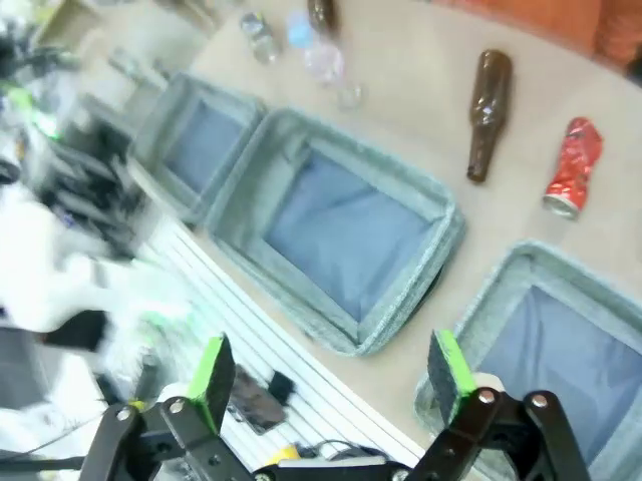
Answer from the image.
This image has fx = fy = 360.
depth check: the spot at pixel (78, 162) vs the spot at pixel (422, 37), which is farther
The spot at pixel (78, 162)
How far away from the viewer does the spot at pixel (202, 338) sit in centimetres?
76.6 centimetres
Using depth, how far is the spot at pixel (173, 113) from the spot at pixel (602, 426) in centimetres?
90.8 centimetres
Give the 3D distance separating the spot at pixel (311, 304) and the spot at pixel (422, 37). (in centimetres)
46.9 centimetres
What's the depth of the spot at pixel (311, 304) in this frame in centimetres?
49.3 centimetres
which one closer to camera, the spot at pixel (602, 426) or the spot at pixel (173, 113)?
The spot at pixel (602, 426)
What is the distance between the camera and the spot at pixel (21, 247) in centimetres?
55.7 centimetres
